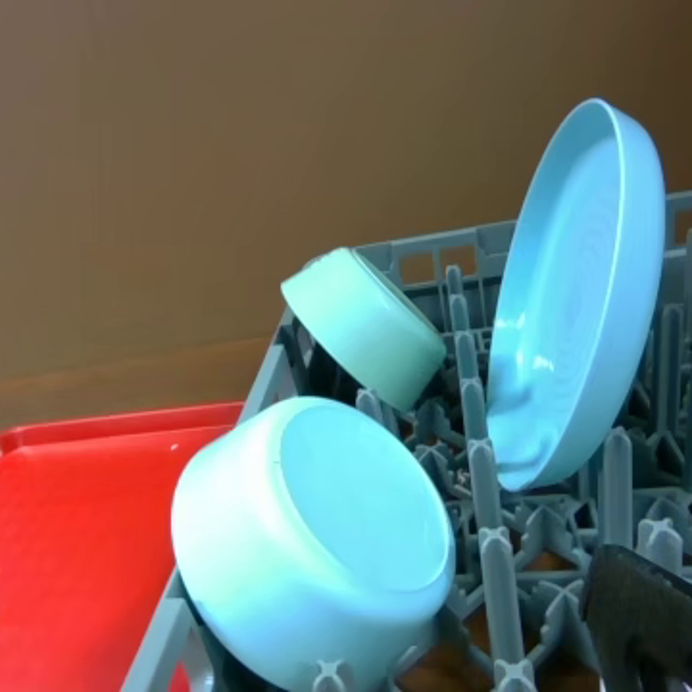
Q: Should the end effector go left or right so it's aligned with the blue bowl at 323,539?
A: Right.
Q: The green bowl at 366,323: left or right of the hand?
A: Right.
Q: you're the gripper. is the plate at 573,289 less than 0.13 meters from your fingertips?
A: No.
